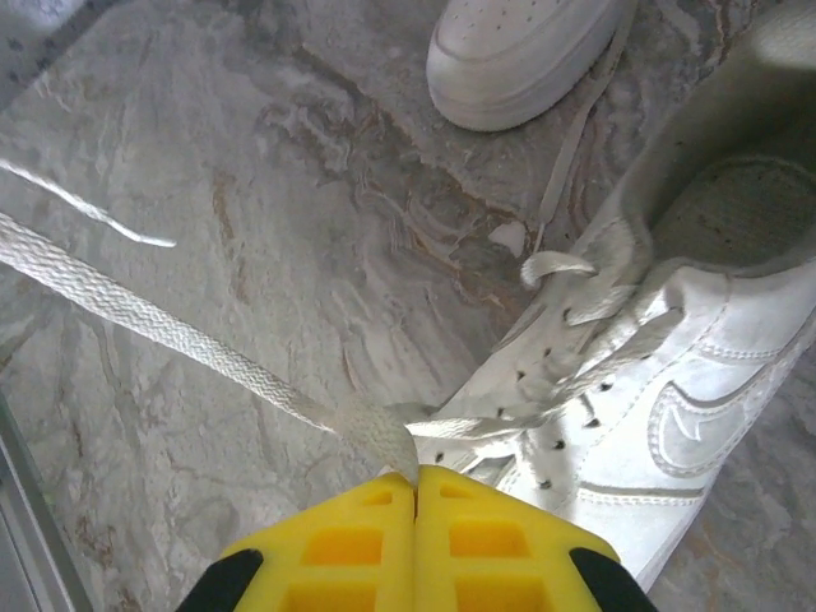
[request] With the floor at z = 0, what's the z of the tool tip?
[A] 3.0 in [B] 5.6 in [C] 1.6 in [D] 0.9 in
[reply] B
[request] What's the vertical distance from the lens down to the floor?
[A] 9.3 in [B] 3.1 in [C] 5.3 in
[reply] A
